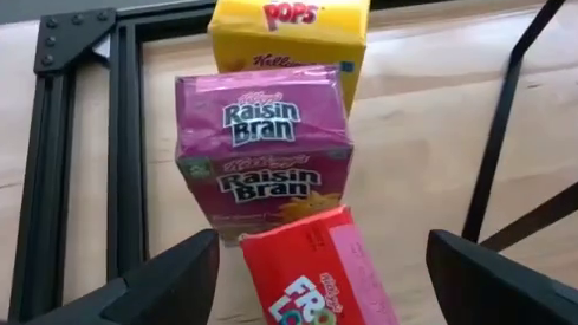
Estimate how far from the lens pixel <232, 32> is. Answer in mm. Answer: 183
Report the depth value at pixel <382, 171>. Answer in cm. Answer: 27.8
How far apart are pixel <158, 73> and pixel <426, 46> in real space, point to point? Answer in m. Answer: 0.226
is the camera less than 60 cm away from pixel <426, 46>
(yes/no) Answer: Yes.
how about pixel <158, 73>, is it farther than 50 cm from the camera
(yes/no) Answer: No.
